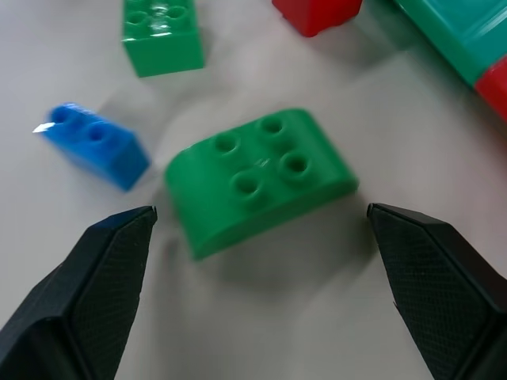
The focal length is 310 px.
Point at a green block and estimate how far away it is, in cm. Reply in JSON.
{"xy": [264, 172], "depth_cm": 9.0}
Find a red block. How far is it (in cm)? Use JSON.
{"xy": [310, 16], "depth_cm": 13.0}
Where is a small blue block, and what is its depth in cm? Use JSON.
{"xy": [96, 144], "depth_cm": 9.7}
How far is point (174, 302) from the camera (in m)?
0.096
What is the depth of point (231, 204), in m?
0.086
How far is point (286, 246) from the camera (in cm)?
10.2
